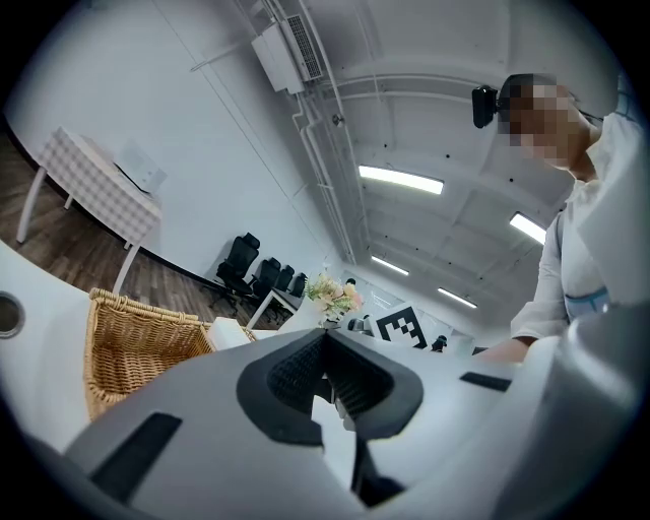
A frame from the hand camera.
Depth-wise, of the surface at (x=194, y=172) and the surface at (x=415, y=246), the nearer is the surface at (x=194, y=172).
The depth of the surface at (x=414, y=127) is 5 ft.
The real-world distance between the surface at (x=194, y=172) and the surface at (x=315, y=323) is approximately 7 ft.
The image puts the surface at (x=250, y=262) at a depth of 8 ft.
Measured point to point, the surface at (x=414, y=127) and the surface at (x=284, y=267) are 12 ft apart.
